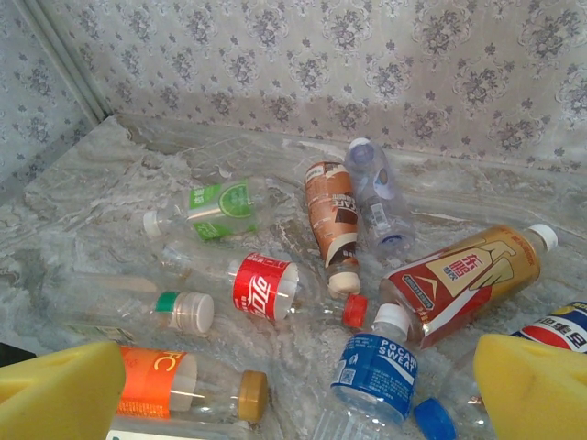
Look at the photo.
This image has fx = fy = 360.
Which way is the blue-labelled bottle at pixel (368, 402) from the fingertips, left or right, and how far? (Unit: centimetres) right by 5.4
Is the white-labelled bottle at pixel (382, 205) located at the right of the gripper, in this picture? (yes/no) Yes
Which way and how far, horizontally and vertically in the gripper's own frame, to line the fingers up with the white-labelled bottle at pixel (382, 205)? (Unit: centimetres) right by 9.6 and down by 8.2
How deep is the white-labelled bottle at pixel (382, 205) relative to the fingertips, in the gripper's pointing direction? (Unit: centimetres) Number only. 29.5
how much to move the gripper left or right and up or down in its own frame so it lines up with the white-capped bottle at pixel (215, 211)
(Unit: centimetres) left by 9.5 and down by 10.2
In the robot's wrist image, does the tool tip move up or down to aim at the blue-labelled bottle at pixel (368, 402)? down
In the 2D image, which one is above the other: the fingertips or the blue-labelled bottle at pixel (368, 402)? The fingertips
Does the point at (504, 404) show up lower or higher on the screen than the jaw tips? Lower
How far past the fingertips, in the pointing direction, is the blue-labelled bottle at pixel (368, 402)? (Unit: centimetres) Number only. 11.2
